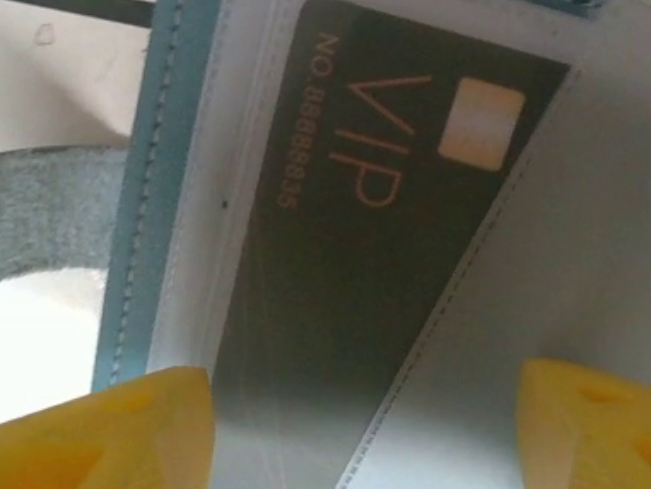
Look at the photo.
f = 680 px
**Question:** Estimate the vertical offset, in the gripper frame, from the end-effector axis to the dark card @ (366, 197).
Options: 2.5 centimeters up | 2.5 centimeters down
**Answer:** 2.5 centimeters up

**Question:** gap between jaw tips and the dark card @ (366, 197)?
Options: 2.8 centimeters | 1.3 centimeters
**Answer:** 2.8 centimeters

